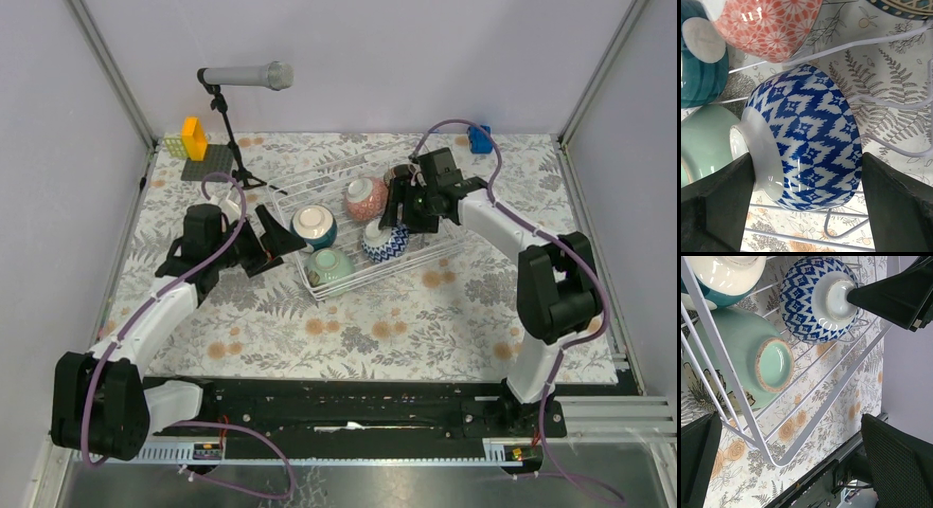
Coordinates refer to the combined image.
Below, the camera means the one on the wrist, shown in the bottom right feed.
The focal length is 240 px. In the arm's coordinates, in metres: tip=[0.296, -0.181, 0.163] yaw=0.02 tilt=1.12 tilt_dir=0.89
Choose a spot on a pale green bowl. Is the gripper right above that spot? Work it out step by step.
Pale green bowl: pixel (744, 354)
Where the gripper would land: (746, 407)
Gap right in the image ≈ 0.031 m
Gap up in the image ≈ 0.037 m
Image right, in the arm's axes = (cos(yaw), sin(yaw)) = (cos(0.02), sin(0.02)) = (1.000, 0.020)
Image up, in the arm's axes = (-sin(yaw), cos(yaw)) = (-0.020, 1.000)
Move = gap right × image right + gap up × image up = 0.031 × (1.000, 0.020) + 0.037 × (-0.020, 1.000) = (0.030, 0.038) m
Target = tip + move = (0.296, -0.181) + (0.030, 0.038) = (0.326, -0.143) m
Length of the move = √(0.030² + 0.038²) = 0.048 m
Lined up (within 0.02 m)? 0.048 ≥ 0.02, so no
